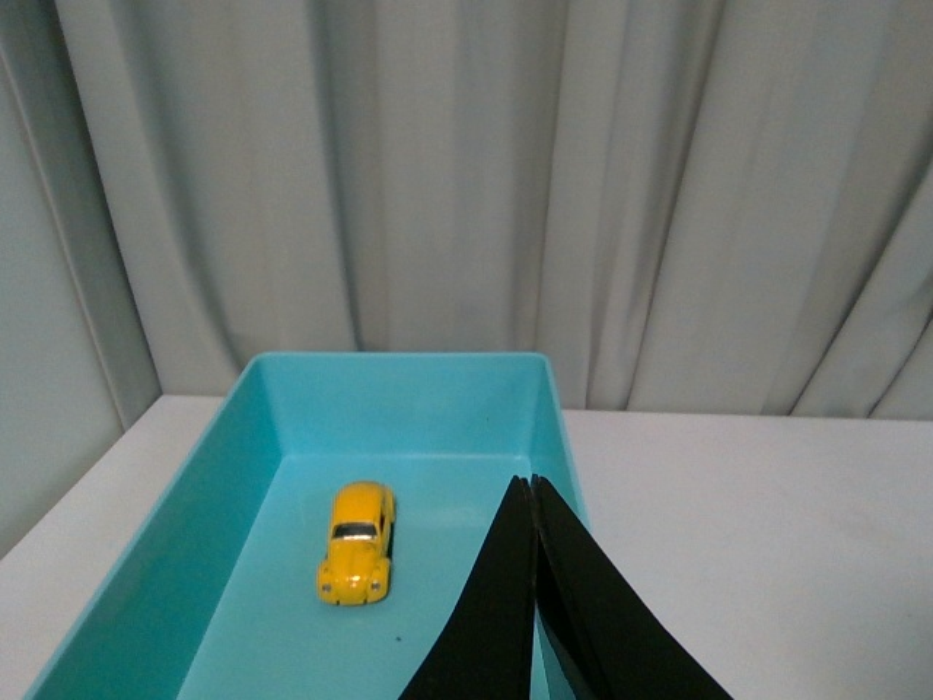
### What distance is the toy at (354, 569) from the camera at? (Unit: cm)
The camera is 37.6 cm from the toy at (354, 569).

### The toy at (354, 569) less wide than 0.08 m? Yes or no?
Yes.

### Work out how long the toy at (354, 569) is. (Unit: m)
It's 0.089 m long.

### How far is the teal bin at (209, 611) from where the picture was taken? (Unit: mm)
About 371 mm.

